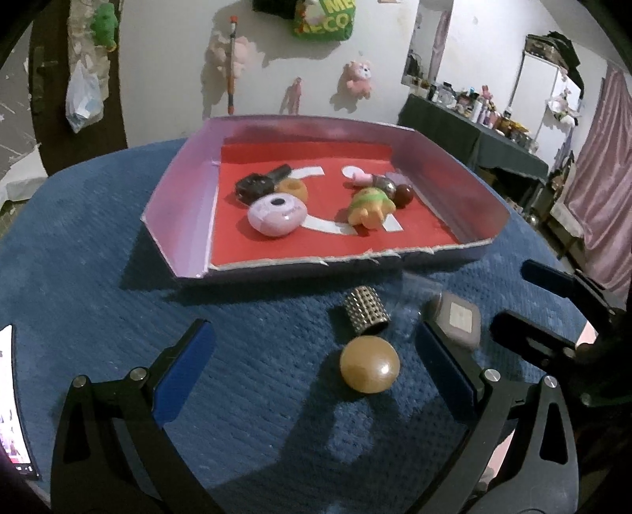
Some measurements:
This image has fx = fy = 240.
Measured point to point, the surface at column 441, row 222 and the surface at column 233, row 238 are 23 cm apart.
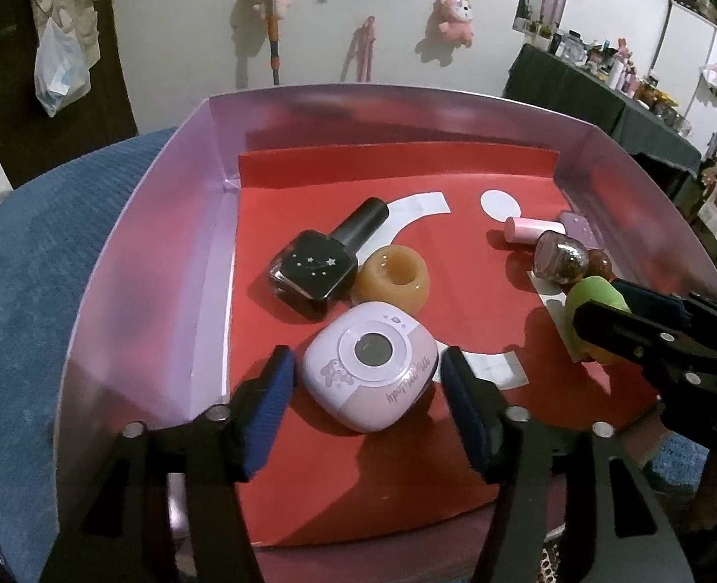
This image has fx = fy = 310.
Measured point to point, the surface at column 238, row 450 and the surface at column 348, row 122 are 19 cm apart.
